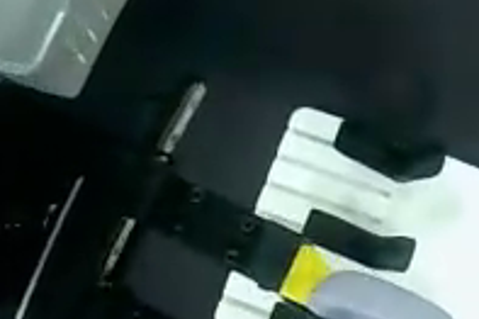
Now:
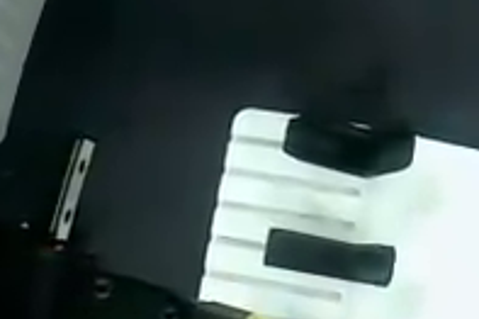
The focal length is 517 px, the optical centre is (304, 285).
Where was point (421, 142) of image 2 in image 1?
[450, 160]
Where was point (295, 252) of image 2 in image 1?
[329, 233]
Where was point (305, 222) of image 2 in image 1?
[340, 211]
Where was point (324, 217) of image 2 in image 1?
[357, 211]
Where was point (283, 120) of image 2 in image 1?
[334, 122]
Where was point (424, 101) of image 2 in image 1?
[457, 125]
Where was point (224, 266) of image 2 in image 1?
hidden
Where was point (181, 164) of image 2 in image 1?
[238, 145]
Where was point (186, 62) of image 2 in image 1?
[256, 58]
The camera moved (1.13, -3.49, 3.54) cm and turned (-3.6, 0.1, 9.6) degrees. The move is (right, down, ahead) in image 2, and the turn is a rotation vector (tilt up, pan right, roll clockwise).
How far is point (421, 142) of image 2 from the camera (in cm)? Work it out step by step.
In image 1: (450, 160)
Lens distortion: too large to triangulate
Estimated depth ~ 28.4 cm
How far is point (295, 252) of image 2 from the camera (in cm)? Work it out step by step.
In image 1: (329, 233)
Lens distortion: small
Without the rotation = (329, 233) rotated by (3.6, -0.1, -9.6) degrees = (316, 197)
Parallax in y = 197 - 252 = -55 px
Pixels from centre = 197 - 285 = -88 px
Depth = (focal length * move down - pixels from centre * move ahead) / parallax = (517 * (-3.49) - (-88) * 3.54) / (-55) = (-1804.33 - (-311.52)) / (-55) = -1492.81 / (-55) = 27.1 cm
